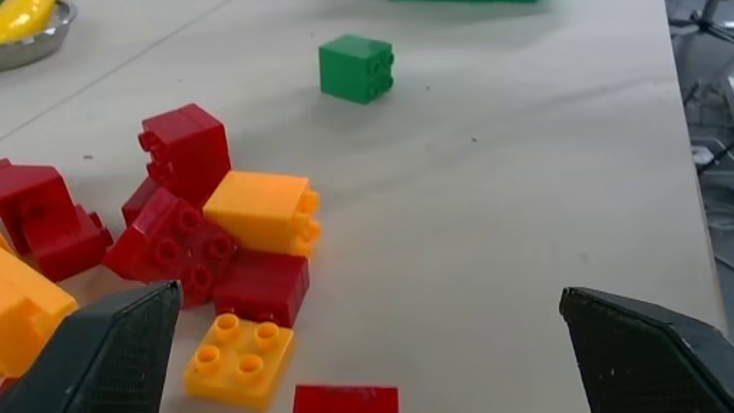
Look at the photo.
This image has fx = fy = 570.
Q: If the green block at (356, 65) stays put, which way does the fruit bowl at (9, 55) go to reach it, right or left?
A: right
Q: With the gripper fingers opening to 1.2 inches, is the green block at (356, 65) too wide to fit between them?
A: yes
